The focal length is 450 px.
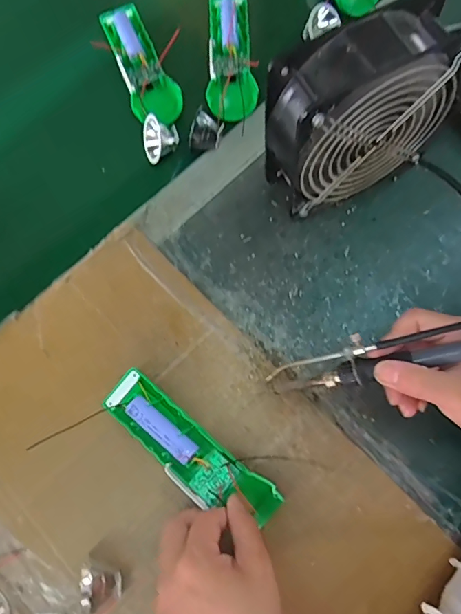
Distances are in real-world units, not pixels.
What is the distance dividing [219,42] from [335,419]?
0.387 m

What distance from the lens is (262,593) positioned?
270mm

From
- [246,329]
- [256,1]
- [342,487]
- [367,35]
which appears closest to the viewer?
[367,35]

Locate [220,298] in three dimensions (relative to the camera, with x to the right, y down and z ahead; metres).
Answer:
(-0.009, -0.008, 0.417)

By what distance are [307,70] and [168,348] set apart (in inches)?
9.53

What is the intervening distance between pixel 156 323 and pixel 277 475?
0.550ft

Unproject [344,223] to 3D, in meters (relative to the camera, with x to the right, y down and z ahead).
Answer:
(0.108, -0.078, 0.429)

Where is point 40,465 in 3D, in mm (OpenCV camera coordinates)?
(-158, 134, 376)

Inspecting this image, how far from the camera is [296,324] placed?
40.4cm

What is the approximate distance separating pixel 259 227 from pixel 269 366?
13.6 cm

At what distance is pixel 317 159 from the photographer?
35.5 centimetres

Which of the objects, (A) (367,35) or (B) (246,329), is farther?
(B) (246,329)

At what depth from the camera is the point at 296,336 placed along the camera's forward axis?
0.400m

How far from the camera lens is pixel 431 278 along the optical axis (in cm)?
40.7

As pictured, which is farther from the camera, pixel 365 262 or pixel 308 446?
pixel 365 262

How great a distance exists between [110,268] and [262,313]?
148mm

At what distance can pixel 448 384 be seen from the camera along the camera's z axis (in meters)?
0.289

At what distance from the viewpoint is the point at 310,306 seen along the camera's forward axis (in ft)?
1.341

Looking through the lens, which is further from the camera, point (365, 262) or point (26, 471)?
point (365, 262)

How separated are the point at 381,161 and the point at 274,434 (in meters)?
0.252

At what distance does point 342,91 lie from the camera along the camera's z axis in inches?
11.87

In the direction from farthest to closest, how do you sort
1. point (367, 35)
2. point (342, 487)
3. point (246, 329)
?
point (246, 329), point (342, 487), point (367, 35)

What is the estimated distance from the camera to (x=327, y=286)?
41.3 cm
